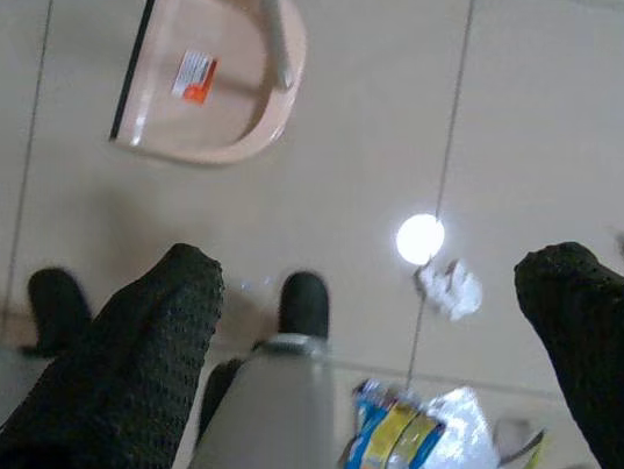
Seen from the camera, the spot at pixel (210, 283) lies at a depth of 0.103 meters.
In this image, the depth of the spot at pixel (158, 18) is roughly 0.634 meters.
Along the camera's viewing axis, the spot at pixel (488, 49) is 0.667 meters out.
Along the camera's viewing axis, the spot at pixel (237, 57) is 0.632 meters out.
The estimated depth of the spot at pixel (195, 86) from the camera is 0.636 meters.
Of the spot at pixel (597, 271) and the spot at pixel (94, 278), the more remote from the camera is the spot at pixel (94, 278).
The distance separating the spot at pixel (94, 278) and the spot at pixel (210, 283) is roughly 0.638 meters.
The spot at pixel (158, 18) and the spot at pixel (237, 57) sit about 0.116 meters from each other.
